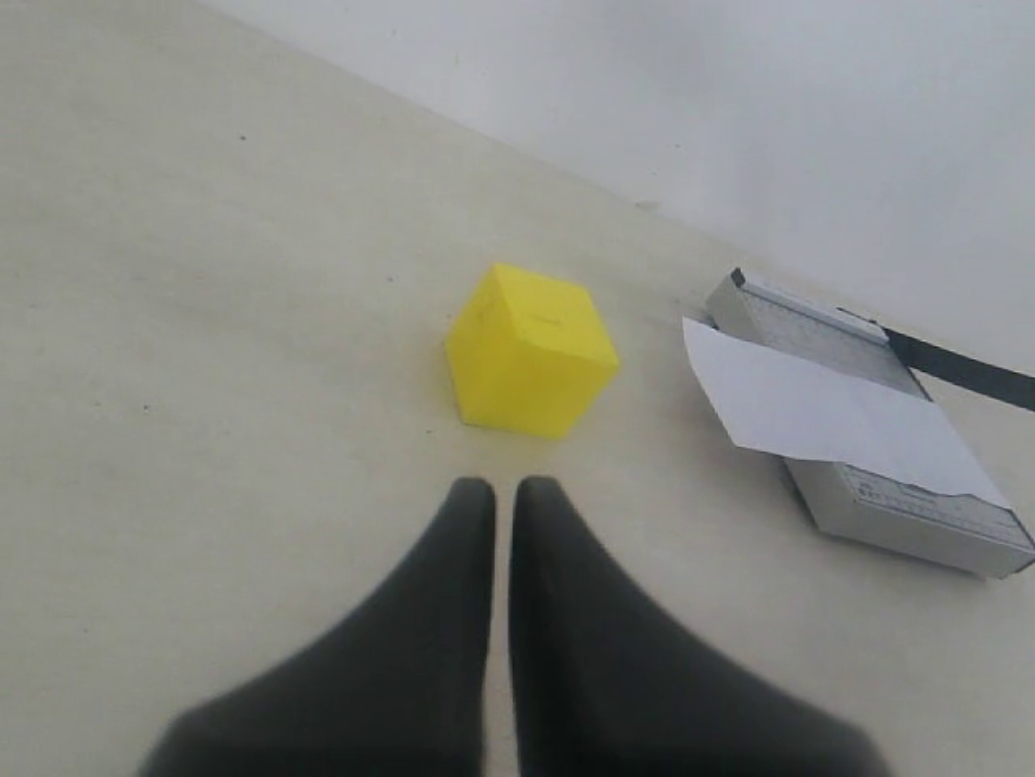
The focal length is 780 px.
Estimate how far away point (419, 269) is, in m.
0.48
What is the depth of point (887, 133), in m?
0.70
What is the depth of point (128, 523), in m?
0.28
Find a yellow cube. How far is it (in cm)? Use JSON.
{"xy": [529, 352], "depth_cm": 36.6}
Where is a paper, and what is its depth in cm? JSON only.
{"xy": [788, 405], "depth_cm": 50.5}
